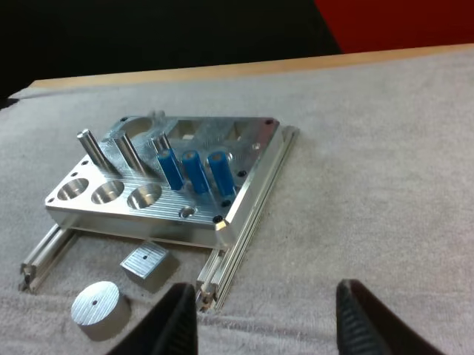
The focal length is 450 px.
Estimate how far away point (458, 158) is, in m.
0.507
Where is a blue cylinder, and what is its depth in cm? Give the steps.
Position in the image: (191, 160)
Endpoints: (188, 150), (202, 193)
Span in the image = √((202 - 188)² + (193 - 150)²) = 45 px
Physical span ≈ 5.0 cm
Distance from the camera = focal length × physical span / span in the image = 450 × 5.0 / 45 = 50.0 cm
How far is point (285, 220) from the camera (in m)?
0.501
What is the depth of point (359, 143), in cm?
56.9
